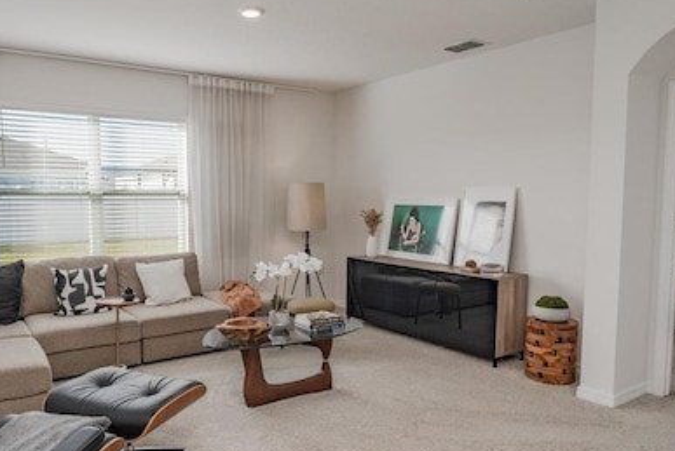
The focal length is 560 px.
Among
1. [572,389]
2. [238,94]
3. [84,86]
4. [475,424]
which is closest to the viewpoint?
[475,424]

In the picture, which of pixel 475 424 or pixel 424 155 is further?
pixel 424 155

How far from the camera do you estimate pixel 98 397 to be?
2548 millimetres

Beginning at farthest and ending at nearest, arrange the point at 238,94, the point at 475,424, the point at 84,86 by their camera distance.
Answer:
the point at 238,94, the point at 84,86, the point at 475,424

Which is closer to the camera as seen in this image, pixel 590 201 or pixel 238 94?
pixel 590 201

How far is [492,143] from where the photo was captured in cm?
490

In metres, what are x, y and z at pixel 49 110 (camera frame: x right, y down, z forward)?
(-2.45, -0.98, 4.59)

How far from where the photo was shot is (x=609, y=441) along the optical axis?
311cm

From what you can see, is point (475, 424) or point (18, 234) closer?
point (475, 424)

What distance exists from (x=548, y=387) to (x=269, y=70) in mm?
3522

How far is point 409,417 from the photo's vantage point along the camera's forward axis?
335cm

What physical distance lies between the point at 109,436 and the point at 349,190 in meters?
4.50

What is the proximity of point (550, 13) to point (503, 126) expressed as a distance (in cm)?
109

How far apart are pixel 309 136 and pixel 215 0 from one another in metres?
2.95

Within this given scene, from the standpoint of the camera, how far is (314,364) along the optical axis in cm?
434

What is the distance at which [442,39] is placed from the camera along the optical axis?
4416mm

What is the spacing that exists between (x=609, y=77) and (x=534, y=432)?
2141mm

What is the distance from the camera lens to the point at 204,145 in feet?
17.7

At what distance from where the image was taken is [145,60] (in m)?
4.77

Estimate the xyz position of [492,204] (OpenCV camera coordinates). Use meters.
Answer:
(1.27, -0.17, 4.86)

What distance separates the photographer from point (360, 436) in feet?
10.1

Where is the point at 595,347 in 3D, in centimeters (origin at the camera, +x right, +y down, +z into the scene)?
(161, 78, 372)

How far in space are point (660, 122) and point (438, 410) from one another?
7.47ft
